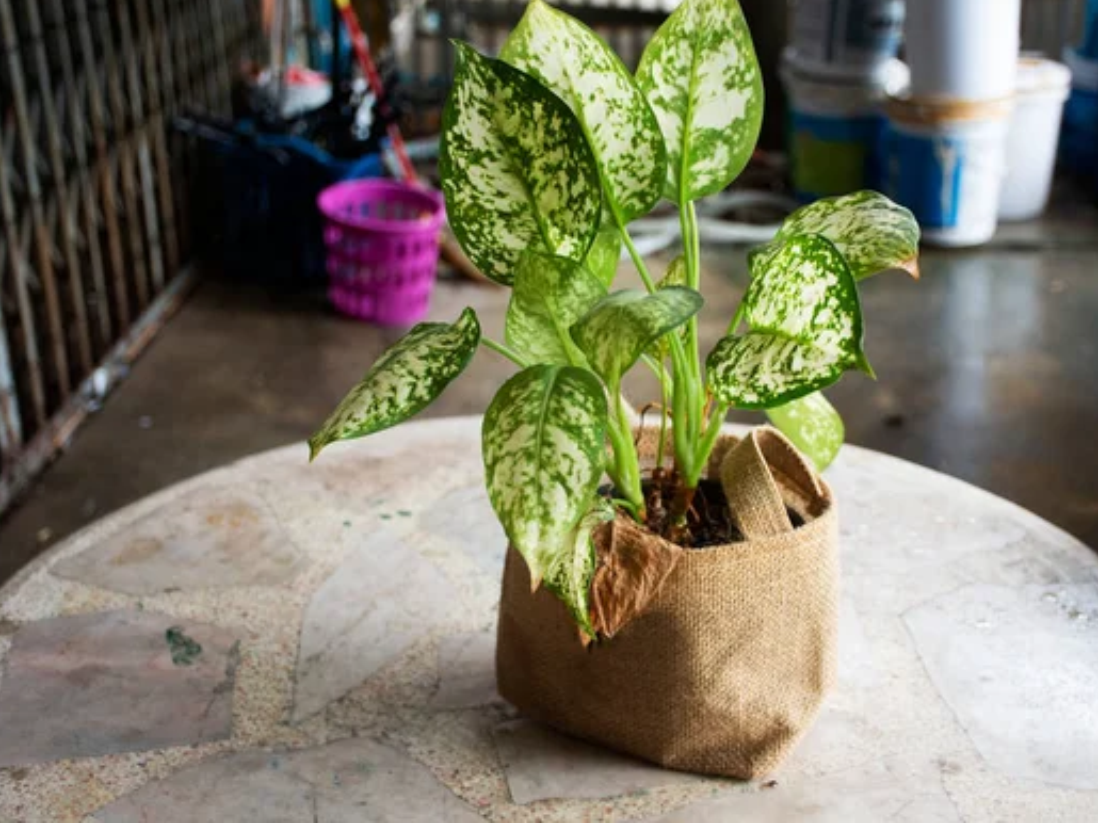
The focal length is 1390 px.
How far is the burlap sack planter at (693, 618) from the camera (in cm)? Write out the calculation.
Opposite edges: (754, 428), (754, 779)
Real span: about 26.9 cm
Span in pixels = 779 - 428 = 351 px
Depth = focal length * real span / span in pixels = 1390 * 26.9 / 351 = 106.5 cm
